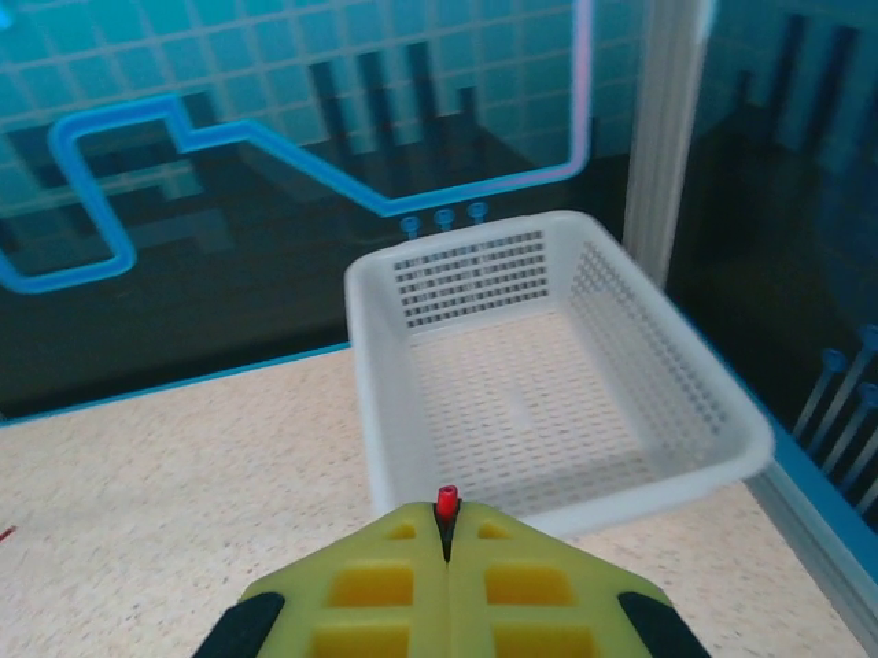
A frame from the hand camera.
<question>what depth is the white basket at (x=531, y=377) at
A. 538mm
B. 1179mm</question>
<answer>A</answer>
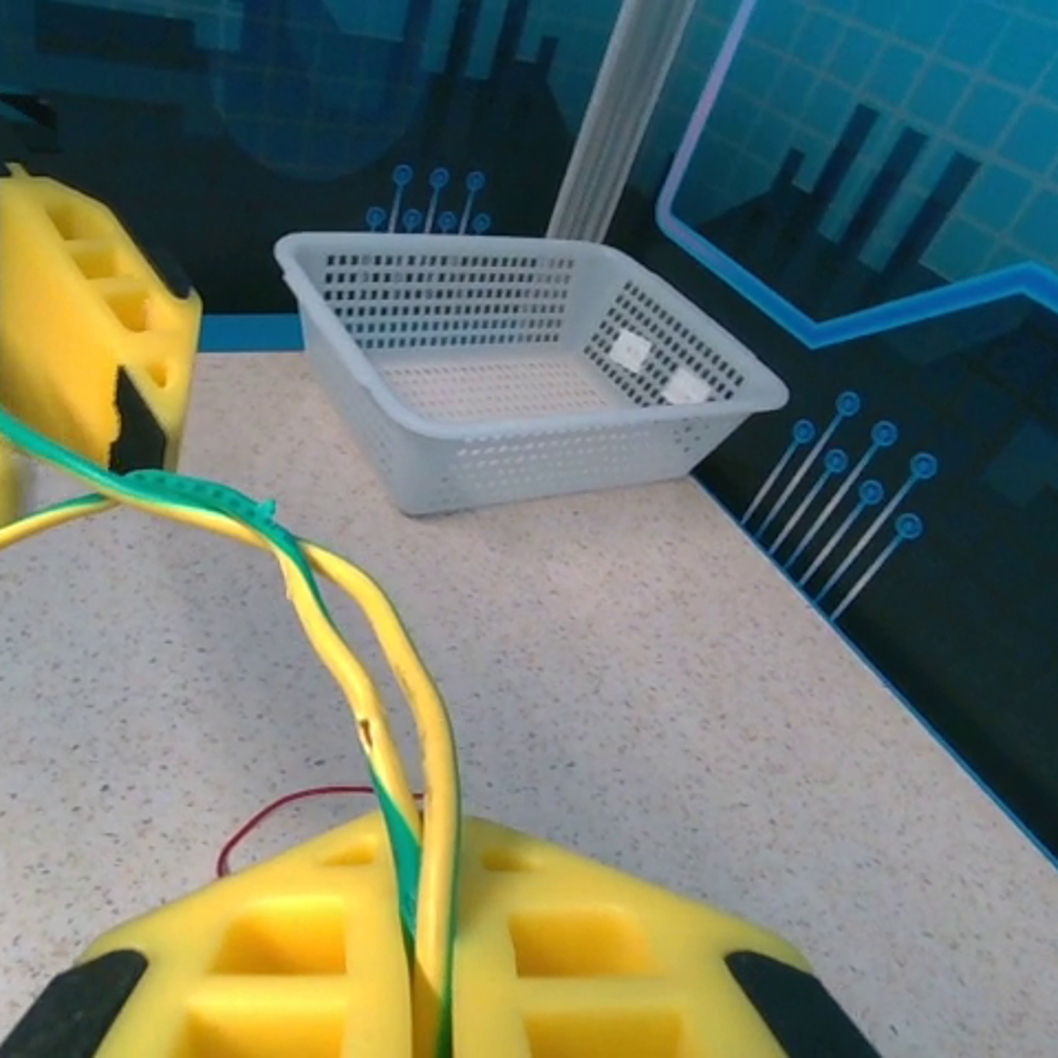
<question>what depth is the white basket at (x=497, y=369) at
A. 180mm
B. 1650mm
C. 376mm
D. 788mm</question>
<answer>D</answer>
